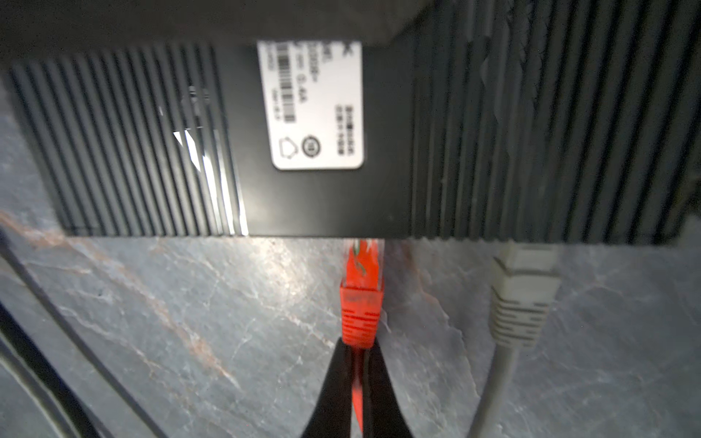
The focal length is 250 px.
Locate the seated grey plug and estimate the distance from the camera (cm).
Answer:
(525,295), 6.2 cm

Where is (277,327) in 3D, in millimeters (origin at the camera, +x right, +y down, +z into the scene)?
(-31, 45, 101)

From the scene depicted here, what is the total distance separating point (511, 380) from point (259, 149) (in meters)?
0.118

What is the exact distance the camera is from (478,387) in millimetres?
98

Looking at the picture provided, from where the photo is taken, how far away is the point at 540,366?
9.2cm

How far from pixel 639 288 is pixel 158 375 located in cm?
19.8

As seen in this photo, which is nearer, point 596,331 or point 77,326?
point 596,331

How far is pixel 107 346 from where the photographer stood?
0.118 meters

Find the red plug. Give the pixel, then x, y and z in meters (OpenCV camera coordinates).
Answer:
(361, 303), at (0.002, 0.027, 0.076)

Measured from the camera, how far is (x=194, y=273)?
0.322ft

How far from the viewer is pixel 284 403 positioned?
0.377 feet

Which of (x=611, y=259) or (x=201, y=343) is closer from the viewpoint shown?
(x=611, y=259)

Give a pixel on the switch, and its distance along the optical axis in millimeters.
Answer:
(322, 196), 53 millimeters

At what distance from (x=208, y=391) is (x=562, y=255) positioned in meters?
0.158

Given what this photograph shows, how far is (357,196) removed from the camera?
0.052m

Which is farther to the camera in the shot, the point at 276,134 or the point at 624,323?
the point at 624,323

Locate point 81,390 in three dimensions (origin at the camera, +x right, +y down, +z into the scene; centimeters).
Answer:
(-14.5, 8.9, 13.1)

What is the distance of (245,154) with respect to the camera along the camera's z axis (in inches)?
2.04

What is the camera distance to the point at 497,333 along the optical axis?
0.068m

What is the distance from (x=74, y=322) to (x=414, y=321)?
15.6cm
